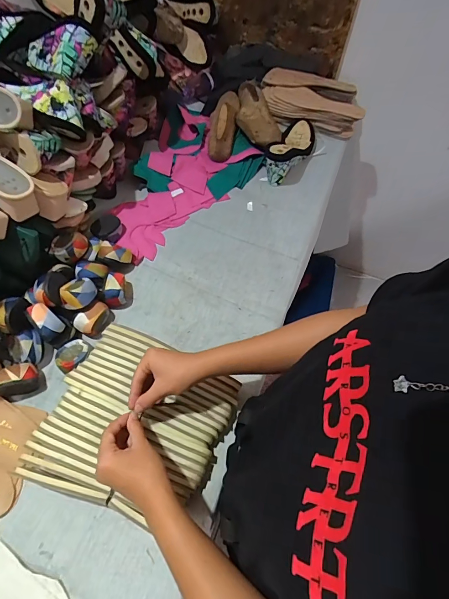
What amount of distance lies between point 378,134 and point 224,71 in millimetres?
463

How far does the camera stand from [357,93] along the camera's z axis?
855 mm

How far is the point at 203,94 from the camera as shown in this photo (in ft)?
2.946

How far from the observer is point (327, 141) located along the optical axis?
0.838 m

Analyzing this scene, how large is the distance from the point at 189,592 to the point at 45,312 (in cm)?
43.0

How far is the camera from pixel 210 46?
88.2 cm

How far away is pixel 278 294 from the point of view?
0.653 metres

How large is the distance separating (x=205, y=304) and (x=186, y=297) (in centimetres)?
3.9

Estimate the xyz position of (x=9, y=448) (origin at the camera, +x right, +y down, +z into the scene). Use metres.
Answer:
(-0.333, 0.231, 0.527)

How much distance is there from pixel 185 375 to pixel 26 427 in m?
0.306

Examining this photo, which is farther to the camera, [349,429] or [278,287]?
[278,287]

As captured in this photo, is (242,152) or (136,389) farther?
(242,152)

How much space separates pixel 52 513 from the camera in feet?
1.598

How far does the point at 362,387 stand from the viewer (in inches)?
8.39

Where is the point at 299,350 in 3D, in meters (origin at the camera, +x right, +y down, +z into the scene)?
(0.091, 0.062, 0.414)

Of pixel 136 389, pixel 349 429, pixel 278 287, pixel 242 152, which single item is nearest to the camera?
pixel 349 429

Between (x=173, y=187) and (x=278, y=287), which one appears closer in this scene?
(x=278, y=287)

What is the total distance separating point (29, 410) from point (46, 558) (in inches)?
8.20

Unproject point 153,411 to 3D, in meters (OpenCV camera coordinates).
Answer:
(-0.103, 0.161, 0.491)

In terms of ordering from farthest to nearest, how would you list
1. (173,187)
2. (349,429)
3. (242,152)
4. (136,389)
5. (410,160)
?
(410,160)
(242,152)
(173,187)
(136,389)
(349,429)

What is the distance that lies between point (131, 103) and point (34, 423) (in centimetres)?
67.2

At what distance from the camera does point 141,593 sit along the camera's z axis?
0.443 metres

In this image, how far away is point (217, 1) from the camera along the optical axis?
810mm
